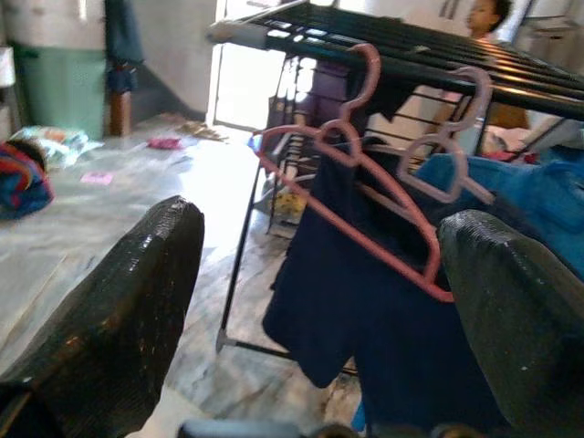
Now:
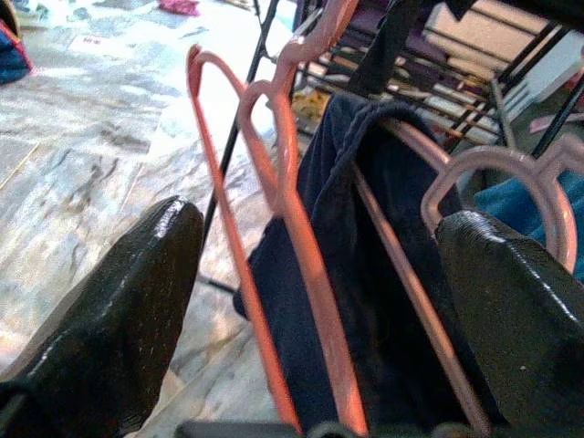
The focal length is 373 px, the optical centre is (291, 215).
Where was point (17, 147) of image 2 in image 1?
[50, 258]
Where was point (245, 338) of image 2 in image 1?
[276, 388]
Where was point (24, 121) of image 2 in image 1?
[52, 238]
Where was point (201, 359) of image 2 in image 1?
[241, 410]
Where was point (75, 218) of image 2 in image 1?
hidden
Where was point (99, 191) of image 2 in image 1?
hidden
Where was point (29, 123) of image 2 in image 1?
[56, 239]
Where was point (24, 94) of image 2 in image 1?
[48, 218]
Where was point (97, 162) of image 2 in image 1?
hidden
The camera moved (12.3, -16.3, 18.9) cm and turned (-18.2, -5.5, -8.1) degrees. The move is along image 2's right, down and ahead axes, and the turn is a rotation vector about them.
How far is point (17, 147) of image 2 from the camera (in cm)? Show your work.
In image 1: (50, 258)
Lens distortion: small
Without the rotation = (50, 258) rotated by (18.2, 5.5, 8.1) degrees = (97, 108)
Parallax in x = 97 - 17 = 80 px
Pixels from centre = 97 - 291 = -194 px
Depth = (focal length * move right - pixels from centre * move ahead) / parallax = (373 * 12.3 - (-194) * 18.9) / 80 = (4587.9 - (-3666.6)) / 80 = 8254.5 / 80 = 103.2 cm
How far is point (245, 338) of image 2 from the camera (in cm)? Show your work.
In image 1: (276, 388)
Lens distortion: small
Without the rotation = (276, 388) rotated by (18.2, 5.5, 8.1) degrees = (298, 258)
Parallax in y = 258 - 338 = -80 px
Pixels from centre = 258 - 215 = 43 px
Depth = (focal length * move down - pixels from centre * move ahead) / parallax = (373 * (-16.3) - 43 * 18.9) / (-80) = (-6079.9 - 812.7) / (-80) = -6892.6 / (-80) = 86.2 cm
